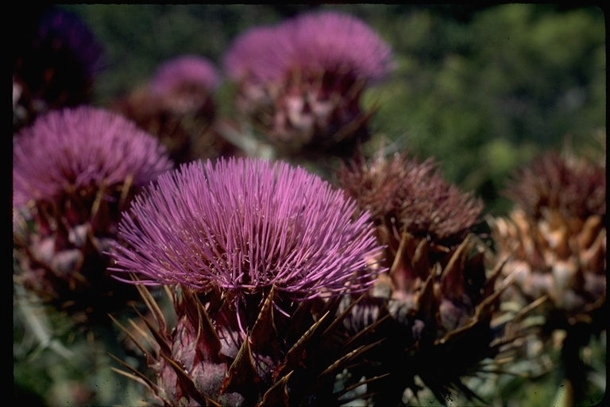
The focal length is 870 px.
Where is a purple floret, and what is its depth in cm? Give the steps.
Position in the image: (249, 232)
Edges: (122, 222), (375, 242)
Span in the image = sqrt((375 - 122)^2 + (242 - 222)^2) = 254 px
True span ≈ 6.0 cm
Distance = focal length * true span / span in the image = 870 * 6.0 / 254 = 20.6 cm
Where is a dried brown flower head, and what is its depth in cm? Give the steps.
Position in the image: (411, 197)
Edges: (342, 168), (474, 222)
Span in the image = sqrt((474 - 342)^2 + (222 - 168)^2) = 143 px
True span ≈ 3.8 cm
Distance = focal length * true span / span in the image = 870 * 3.8 / 143 = 23.1 cm
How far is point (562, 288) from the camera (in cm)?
27.8
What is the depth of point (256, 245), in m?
0.200
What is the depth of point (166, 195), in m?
0.204
